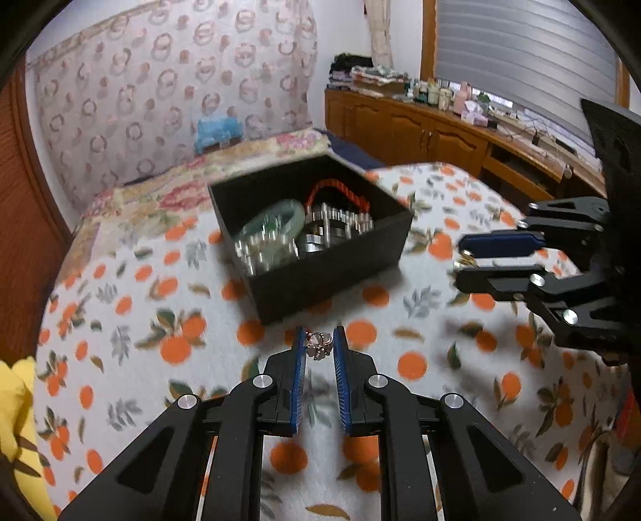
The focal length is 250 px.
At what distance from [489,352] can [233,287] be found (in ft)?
0.700

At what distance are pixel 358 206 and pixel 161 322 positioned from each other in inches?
7.86

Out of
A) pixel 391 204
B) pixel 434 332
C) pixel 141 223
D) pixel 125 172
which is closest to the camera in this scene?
pixel 434 332

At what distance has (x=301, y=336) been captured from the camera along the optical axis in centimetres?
11.1

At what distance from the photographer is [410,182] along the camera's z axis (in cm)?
31.8

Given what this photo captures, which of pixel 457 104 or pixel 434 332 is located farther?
pixel 457 104

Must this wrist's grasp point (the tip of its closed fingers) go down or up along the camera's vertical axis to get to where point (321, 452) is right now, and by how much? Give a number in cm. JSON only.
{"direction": "down", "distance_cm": 6.9}

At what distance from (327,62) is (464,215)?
7.248ft

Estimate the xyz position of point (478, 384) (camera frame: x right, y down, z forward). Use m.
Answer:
(0.113, 0.080, 0.136)

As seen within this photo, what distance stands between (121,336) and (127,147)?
1.957 metres

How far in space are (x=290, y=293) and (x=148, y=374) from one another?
0.410 ft

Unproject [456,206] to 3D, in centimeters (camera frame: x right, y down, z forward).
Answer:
(18.2, -8.9, 28.5)

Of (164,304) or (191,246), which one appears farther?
(191,246)

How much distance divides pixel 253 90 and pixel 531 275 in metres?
2.115

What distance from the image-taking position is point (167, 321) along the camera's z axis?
170 millimetres

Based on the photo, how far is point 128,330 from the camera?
0.160m

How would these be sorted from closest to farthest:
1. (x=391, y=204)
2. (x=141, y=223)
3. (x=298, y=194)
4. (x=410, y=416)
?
(x=410, y=416) → (x=391, y=204) → (x=298, y=194) → (x=141, y=223)

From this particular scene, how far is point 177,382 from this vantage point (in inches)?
5.42

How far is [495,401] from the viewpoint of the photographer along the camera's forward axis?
0.126m

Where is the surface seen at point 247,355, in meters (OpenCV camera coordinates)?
(-0.049, 0.056, 0.156)

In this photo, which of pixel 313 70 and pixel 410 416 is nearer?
pixel 410 416

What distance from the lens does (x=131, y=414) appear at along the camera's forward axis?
11.5 cm

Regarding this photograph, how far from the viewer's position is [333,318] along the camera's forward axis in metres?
0.176

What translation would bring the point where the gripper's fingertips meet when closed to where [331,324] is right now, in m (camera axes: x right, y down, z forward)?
(0.008, 0.002, 0.043)

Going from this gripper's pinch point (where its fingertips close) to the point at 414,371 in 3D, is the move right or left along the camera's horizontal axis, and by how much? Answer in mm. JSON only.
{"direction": "right", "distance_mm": 63}

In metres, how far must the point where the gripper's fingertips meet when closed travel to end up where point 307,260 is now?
0.044

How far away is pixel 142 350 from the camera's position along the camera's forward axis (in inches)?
5.92
